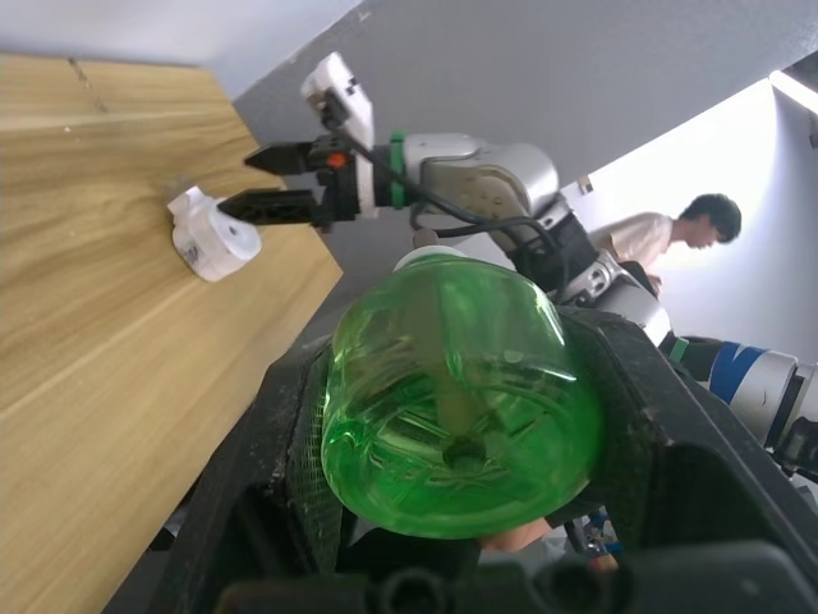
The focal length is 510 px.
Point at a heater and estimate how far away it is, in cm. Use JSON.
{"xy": [210, 236], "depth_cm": 37.0}
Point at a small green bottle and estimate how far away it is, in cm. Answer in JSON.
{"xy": [460, 408], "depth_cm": 7.4}
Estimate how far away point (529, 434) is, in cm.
7.6
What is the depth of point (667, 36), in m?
0.718
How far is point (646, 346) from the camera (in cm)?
7.3
